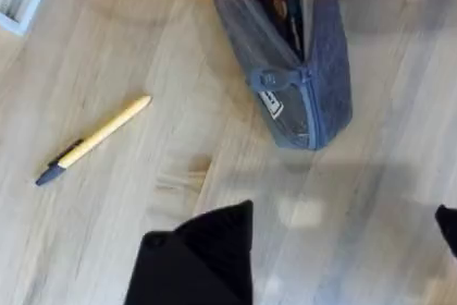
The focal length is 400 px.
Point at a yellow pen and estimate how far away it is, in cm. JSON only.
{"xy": [82, 146], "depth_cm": 40.0}
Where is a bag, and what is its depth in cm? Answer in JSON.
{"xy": [285, 32], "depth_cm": 31.8}
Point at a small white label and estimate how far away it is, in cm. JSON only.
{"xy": [273, 105], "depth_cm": 33.5}
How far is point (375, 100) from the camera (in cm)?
37.1
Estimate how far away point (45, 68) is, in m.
0.417
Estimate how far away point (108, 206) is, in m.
0.402
